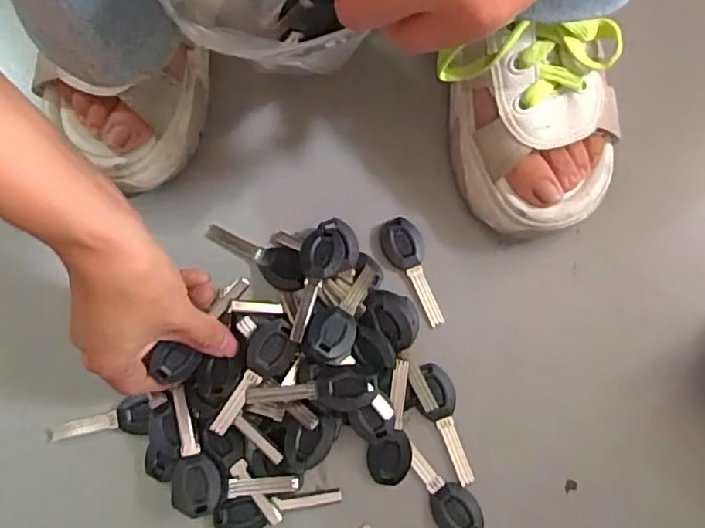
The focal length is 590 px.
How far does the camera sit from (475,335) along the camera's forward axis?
1.235ft

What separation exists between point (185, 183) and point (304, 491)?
0.696ft

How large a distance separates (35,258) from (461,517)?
0.31 meters

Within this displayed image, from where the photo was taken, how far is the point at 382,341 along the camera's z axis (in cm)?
34.7

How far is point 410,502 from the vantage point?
350 millimetres

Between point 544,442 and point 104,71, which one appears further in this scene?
point 544,442

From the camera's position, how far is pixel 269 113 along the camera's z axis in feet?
1.34

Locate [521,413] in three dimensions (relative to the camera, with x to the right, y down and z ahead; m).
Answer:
(0.105, 0.093, 0.365)

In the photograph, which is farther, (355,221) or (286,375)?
(355,221)

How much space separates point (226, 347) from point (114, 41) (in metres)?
0.17

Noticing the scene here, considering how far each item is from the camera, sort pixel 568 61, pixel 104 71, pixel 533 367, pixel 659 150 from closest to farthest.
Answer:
pixel 104 71 < pixel 568 61 < pixel 533 367 < pixel 659 150

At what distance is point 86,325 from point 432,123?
26.2 centimetres

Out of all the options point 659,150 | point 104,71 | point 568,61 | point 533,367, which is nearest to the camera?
point 104,71

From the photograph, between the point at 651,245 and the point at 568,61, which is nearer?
the point at 568,61

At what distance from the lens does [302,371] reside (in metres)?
0.34

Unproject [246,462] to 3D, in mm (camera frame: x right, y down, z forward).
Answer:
(-63, 118, 350)

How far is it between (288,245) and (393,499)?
17.0 centimetres

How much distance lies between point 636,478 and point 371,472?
0.524 feet

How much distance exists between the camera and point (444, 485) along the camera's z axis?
350 mm

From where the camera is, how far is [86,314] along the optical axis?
28.7 cm

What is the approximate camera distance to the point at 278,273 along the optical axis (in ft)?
1.24

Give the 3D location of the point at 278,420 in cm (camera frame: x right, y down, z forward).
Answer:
(-4.4, 9.2, 34.8)

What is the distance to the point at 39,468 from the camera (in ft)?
1.17
